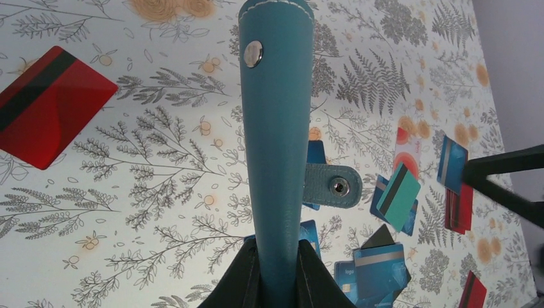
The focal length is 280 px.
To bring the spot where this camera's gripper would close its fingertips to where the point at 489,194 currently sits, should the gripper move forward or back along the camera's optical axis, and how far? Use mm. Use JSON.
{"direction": "forward", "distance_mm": 77}

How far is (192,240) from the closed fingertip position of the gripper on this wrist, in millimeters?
170

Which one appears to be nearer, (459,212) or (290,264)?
(290,264)

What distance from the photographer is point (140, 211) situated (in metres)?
0.227

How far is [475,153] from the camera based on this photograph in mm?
492

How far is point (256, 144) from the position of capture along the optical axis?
6.9 cm

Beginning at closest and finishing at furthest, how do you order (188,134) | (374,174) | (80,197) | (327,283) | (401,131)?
(327,283)
(80,197)
(188,134)
(374,174)
(401,131)

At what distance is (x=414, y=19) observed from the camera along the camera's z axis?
0.469m

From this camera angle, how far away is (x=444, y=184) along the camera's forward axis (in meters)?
0.433

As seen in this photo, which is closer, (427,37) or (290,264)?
(290,264)

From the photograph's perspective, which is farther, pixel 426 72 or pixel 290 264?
pixel 426 72

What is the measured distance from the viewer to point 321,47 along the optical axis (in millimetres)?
355

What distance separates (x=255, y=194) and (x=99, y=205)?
0.196m

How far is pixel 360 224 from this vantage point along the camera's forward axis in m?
0.338

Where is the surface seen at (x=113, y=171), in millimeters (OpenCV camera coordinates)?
(-129, 15, 222)

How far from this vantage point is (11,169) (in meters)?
0.193

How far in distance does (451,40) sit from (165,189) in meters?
0.569

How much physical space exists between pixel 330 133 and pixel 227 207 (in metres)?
0.155

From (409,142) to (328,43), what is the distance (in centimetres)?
18.8

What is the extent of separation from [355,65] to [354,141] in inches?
4.27

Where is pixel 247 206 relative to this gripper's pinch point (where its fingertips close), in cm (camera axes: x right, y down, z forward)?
(-2.7, 1.8, 17.7)

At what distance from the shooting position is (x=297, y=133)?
2.72 inches

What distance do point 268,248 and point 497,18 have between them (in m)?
0.796

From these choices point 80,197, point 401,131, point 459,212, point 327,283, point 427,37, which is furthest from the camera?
point 427,37

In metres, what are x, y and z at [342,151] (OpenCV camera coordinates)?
(0.085, -0.002, 0.343)

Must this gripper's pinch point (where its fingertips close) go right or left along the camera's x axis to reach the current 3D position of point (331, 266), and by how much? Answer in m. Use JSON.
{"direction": "right", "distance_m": 0.063}

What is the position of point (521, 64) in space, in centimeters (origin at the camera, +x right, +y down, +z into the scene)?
(51.6, -18.4, 57.2)
